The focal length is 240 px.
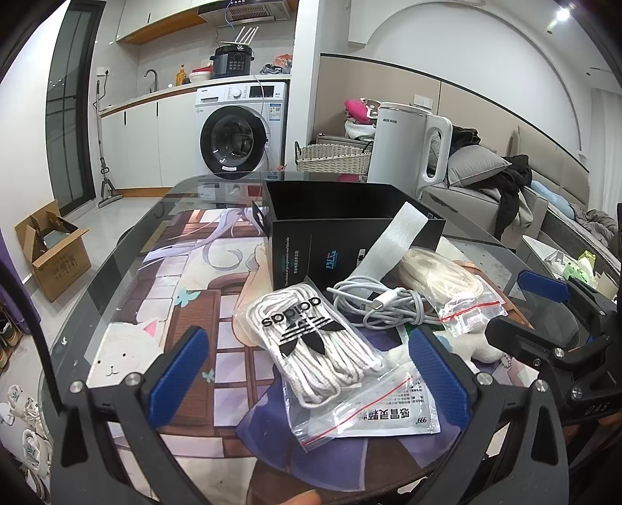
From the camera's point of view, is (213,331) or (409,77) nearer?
(213,331)

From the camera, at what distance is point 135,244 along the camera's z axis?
0.273 metres

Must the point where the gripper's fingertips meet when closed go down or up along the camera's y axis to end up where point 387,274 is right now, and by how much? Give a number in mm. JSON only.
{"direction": "up", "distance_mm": 21}

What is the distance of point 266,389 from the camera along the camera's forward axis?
0.137 meters

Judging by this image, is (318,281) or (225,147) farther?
(225,147)

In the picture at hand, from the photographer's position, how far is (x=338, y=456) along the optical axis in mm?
101

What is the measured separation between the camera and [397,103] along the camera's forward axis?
1.375 ft

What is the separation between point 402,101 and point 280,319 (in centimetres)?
210.2

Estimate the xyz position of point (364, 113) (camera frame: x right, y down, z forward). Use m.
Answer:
(0.380, -1.013, 1.423)

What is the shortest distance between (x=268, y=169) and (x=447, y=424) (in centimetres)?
153.6

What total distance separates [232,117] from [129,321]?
1433 mm

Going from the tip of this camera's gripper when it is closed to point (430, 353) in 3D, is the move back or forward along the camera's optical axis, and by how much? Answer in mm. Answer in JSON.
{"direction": "back", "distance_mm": 43}

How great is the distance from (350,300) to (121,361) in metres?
0.192

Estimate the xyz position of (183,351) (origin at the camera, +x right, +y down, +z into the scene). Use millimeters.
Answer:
(-51, 38, 81)

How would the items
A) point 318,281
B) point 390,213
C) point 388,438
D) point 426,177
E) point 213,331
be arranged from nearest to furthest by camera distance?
point 388,438
point 213,331
point 318,281
point 390,213
point 426,177

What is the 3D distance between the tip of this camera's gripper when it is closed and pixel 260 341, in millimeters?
62

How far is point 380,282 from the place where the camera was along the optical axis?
195 millimetres

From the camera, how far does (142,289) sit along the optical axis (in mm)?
201

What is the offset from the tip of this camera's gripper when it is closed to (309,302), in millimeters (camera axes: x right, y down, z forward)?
(0, -3, 42)

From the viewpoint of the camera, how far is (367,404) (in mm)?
116

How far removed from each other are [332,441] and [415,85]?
2243 millimetres

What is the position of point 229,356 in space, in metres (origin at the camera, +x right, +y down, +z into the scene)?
(-0.058, 0.072, 0.156)

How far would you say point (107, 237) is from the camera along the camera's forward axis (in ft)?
3.685

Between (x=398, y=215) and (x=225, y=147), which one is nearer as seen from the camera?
(x=398, y=215)

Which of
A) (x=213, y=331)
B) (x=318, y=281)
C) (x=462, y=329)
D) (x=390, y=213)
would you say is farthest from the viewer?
(x=390, y=213)

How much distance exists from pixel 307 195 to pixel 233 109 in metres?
1.287

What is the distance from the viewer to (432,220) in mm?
212
